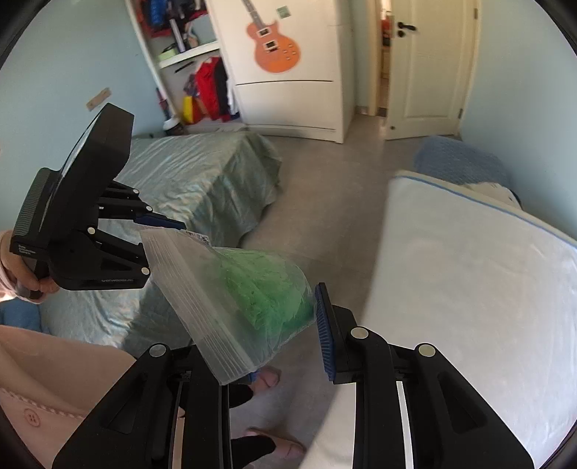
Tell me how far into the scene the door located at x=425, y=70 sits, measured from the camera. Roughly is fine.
102 cm.
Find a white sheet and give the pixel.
x=473, y=291
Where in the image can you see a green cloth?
x=201, y=173
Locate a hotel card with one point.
There isn't a hotel card in this view.
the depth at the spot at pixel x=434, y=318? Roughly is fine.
19 cm.
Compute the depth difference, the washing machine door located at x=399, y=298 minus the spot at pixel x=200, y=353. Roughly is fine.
The camera can't see the washing machine door from here.
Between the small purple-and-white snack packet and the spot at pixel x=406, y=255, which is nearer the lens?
I don't see any small purple-and-white snack packet in this image.
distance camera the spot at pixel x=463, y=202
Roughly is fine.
27 cm.
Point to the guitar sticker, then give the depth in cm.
x=277, y=53, 112 cm
